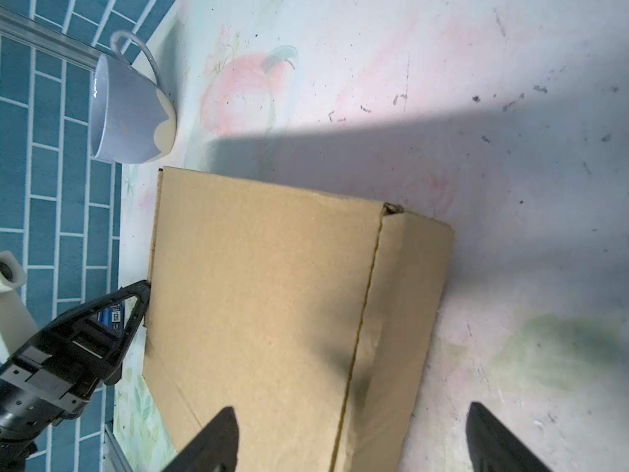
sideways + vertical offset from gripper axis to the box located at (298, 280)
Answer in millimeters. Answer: left by 22 mm, up by 22 mm
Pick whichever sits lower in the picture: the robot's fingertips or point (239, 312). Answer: the robot's fingertips
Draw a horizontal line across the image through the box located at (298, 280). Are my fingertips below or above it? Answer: below
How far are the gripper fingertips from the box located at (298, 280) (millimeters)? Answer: 56 mm
